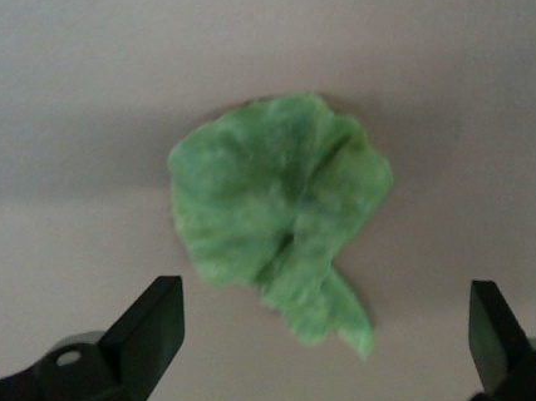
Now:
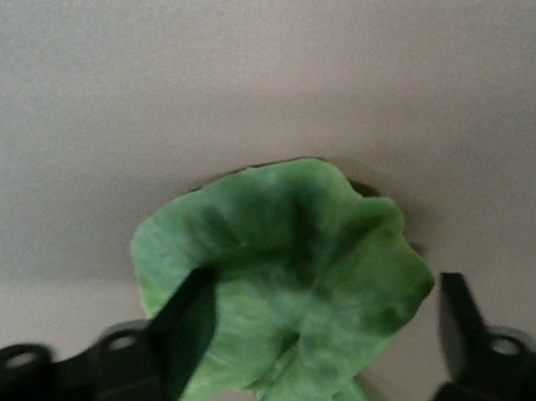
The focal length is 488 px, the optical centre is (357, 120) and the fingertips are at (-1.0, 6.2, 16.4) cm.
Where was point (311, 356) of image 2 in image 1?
[305, 244]
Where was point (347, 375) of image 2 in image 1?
[333, 249]
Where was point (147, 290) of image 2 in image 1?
[178, 200]
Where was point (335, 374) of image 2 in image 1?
[324, 252]
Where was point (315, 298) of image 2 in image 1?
[305, 201]
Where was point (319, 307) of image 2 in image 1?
[308, 207]
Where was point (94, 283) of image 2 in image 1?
[135, 197]
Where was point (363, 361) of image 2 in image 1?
[344, 237]
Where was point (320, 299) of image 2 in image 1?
[308, 201]
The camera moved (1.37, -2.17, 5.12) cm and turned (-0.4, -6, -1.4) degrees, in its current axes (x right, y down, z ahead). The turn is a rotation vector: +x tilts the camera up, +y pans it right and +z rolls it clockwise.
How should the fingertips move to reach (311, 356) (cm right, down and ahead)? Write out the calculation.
Match in image 1: (305, 244)
Lens distortion: small
With the camera's turn undone = (305, 244) rotated by (0.4, 6, 1.4) degrees = (353, 239)
Shift in y = 239 - 356 = -117 px
Pixels from centre = 239 - 120 = 119 px
Depth = (focal length · move down - pixels from centre · move ahead) / shift = (488 · (-2.17) - 119 · 5.12) / (-117) = (-1058.96 - 609.28) / (-117) = -1668.24 / (-117) = 14.3 cm
Right of the camera = (x - centre x) · depth / focal length = (311 - 357) · 14.3 / 488 = -1.3 cm
Down from the camera = (y - centre y) · depth / focal length = (356 - 120) · 14.3 / 488 = 6.9 cm
From the fingertips = (right, down, depth) - fingertips = (-1.3, 6.9, 14.3) - (-1.0, 6.2, 16.4) = (-0.3, 0.7, -2.1) cm
Between the fingers? yes
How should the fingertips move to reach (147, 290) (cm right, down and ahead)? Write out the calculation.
Match in image 1: (178, 200)
Lens distortion: small
With the camera's turn undone = (178, 200) rotated by (0.4, 6, 1.4) degrees = (232, 190)
Shift in y = 190 - 290 = -100 px
Pixels from centre = 190 - 120 = 70 px
Depth = (focal length · move down - pixels from centre · move ahead) / shift = (488 · (-2.17) - 70 · 5.12) / (-100) = (-1058.96 - 358.4) / (-100) = -1417.36 / (-100) = 14.2 cm
Right of the camera = (x - centre x) · depth / focal length = (147 - 357) · 14.2 / 488 = -6.1 cm
Down from the camera = (y - centre y) · depth / focal length = (290 - 120) · 14.2 / 488 = 4.9 cm
From the fingertips = (right, down, depth) - fingertips = (-6.1, 4.9, 14.2) - (-1.0, 6.2, 16.4) = (-5.1, -1.3, -2.2) cm
Between the fingers? no
